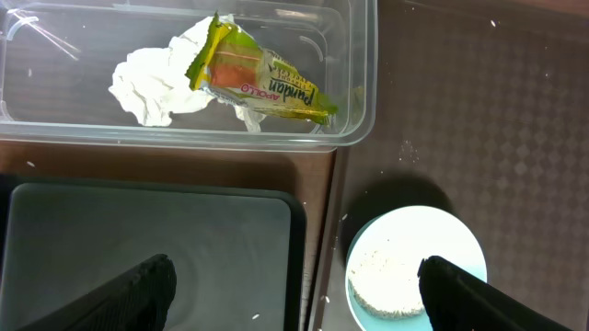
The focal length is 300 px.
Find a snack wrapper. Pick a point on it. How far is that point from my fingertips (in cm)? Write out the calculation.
Where the fingertips would meet: pixel (293, 271), depth ≈ 9.5 cm
Snack wrapper: pixel (237, 70), depth ≈ 22.4 cm
Ahead = object depth - fingertip depth = 22.4 - 9.5 = 12.9 cm
Right of the fingertips ≈ -4.3 cm
Down from the fingertips ≈ -10.6 cm
Distance = sqrt(ahead^2 + right^2 + down^2) = sqrt(12.9^2 + (-4.3)^2 + (-10.6)^2) = 17.2 cm
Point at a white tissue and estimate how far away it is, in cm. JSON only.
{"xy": [152, 92], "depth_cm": 24.4}
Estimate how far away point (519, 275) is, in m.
0.300
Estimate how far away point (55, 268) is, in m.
0.263
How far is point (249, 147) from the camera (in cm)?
28.3
